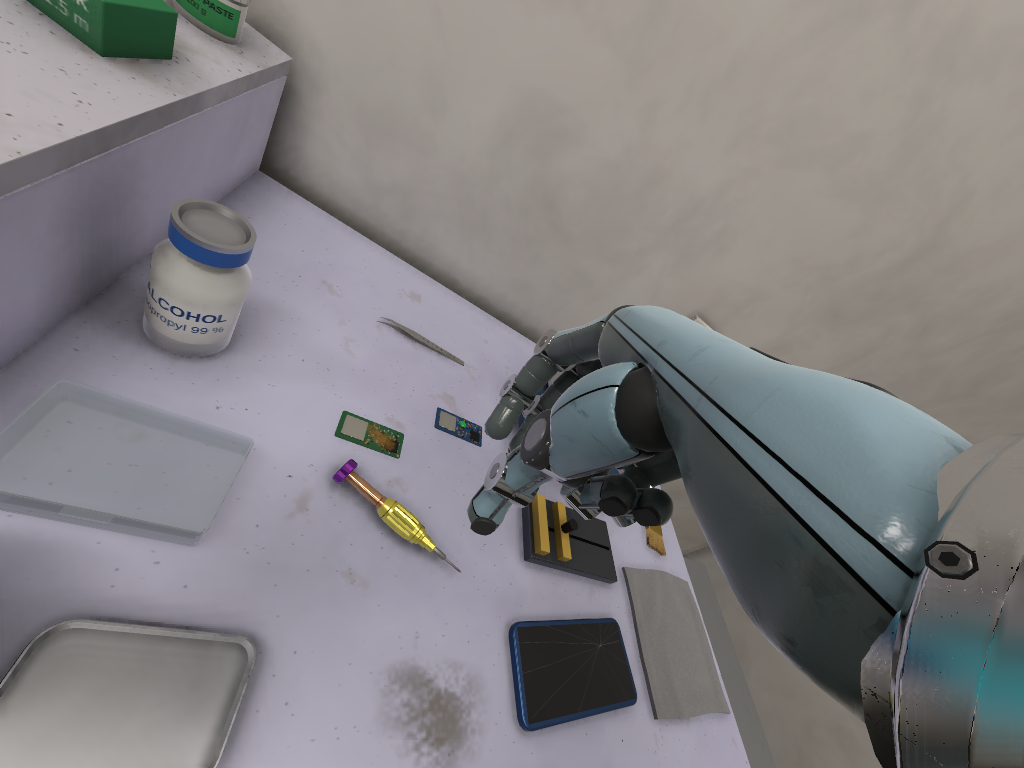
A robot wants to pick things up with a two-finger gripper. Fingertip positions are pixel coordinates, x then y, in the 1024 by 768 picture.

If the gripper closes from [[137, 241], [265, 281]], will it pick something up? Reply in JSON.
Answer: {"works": true}

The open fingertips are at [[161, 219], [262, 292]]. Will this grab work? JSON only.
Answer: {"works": true}

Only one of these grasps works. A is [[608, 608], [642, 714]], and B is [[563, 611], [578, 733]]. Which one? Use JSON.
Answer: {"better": "B", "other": "slips"}

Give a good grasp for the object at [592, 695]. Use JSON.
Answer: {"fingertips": [[563, 609], [586, 733]]}

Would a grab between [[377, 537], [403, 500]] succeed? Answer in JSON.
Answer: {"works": true}

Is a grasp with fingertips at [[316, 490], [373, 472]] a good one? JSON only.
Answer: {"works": true}

